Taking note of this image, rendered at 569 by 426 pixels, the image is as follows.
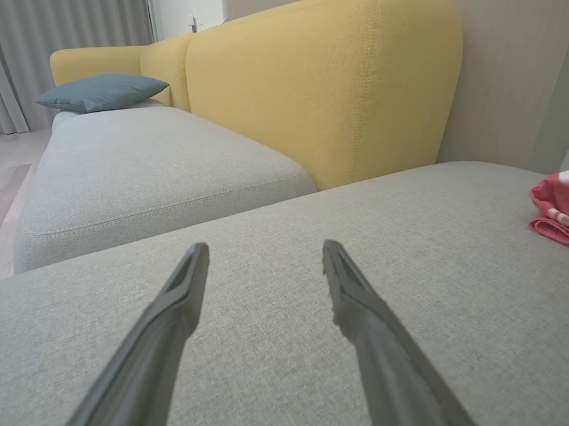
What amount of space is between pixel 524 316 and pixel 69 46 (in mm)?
3723

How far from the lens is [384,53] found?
527 mm

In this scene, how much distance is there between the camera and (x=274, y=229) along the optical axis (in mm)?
313

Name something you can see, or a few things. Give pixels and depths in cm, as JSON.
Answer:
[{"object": "blue-grey pillow", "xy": [101, 92], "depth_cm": 127.9}]

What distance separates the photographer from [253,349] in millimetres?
175

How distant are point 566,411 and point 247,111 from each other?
898 millimetres

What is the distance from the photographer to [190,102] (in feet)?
4.53

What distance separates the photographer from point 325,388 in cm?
15.6

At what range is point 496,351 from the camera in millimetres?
179

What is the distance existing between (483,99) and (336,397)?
0.73 metres

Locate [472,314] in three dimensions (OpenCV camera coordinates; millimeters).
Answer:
(131, 71, 205)

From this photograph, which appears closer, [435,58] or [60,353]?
[60,353]

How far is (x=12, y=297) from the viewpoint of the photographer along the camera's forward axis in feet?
0.73

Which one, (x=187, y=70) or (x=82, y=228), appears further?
(x=187, y=70)

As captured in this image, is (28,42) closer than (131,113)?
No

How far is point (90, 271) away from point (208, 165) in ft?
1.14

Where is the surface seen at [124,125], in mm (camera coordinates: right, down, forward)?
(-513, -283, 897)

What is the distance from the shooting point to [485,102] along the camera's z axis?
652 millimetres
